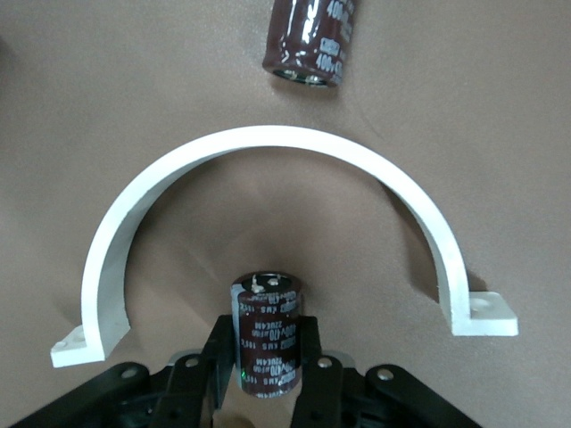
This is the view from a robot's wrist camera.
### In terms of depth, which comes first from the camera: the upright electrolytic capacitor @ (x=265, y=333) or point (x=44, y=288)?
upright electrolytic capacitor @ (x=265, y=333)

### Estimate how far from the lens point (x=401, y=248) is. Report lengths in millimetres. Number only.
155

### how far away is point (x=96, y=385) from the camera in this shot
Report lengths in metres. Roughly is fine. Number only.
0.10

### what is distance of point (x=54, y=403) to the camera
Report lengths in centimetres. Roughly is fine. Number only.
10

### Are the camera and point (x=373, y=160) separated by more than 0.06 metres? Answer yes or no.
yes

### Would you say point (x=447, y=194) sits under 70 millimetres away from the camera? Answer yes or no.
no

